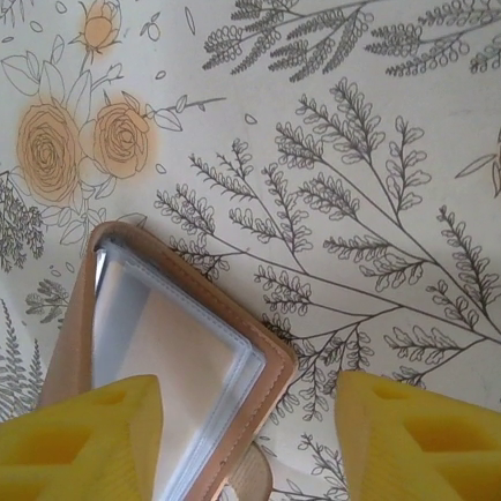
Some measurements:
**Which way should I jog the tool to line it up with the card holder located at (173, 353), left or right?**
left

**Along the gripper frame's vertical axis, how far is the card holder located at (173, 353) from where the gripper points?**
1.0 inches down

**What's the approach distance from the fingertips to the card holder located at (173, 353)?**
around 1.6 inches

